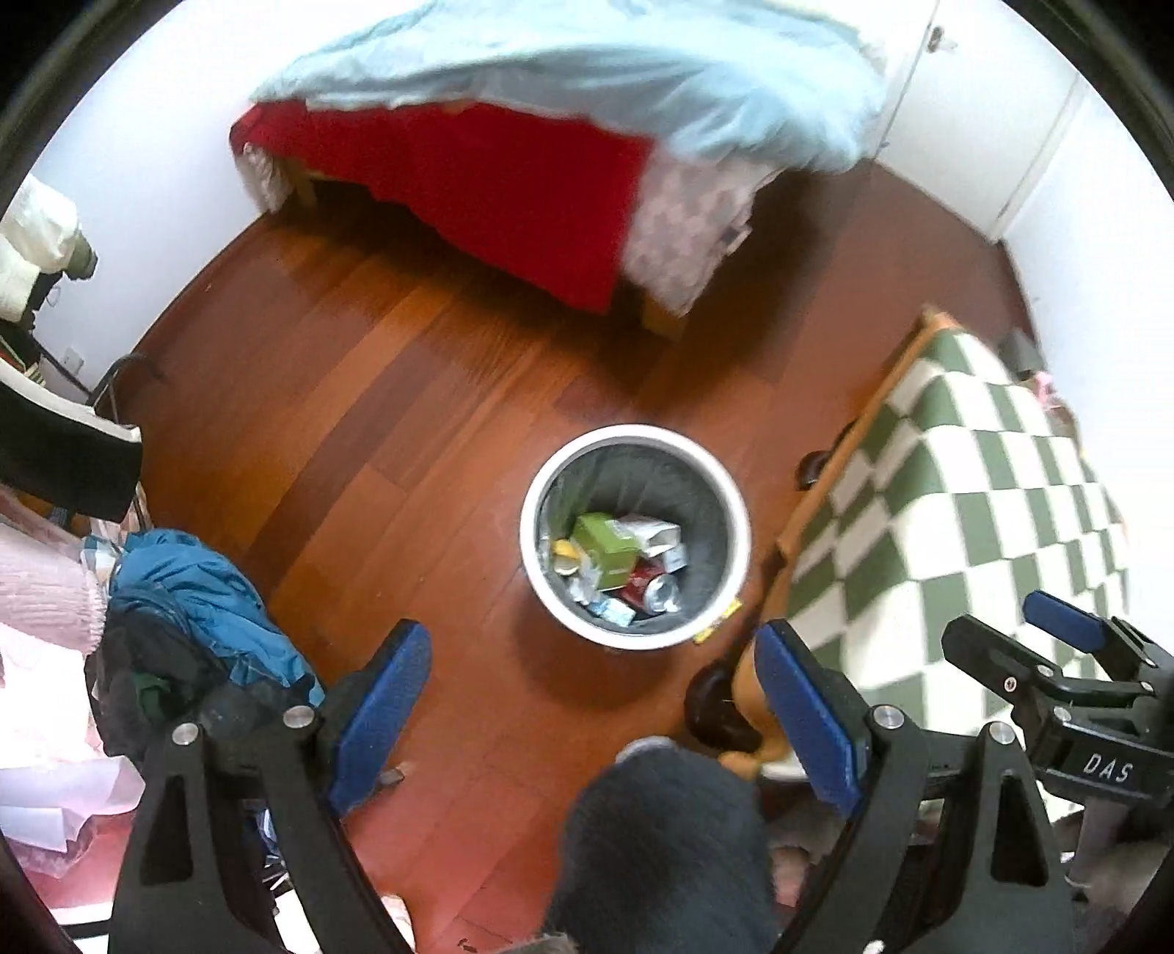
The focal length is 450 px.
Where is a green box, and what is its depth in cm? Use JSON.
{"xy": [613, 551], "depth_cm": 56.6}
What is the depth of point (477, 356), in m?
0.85
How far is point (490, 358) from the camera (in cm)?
84.6
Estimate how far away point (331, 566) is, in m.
0.68
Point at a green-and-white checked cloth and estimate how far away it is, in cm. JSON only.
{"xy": [960, 505], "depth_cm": 31.7}
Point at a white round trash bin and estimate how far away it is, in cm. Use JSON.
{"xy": [625, 468], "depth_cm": 54.9}
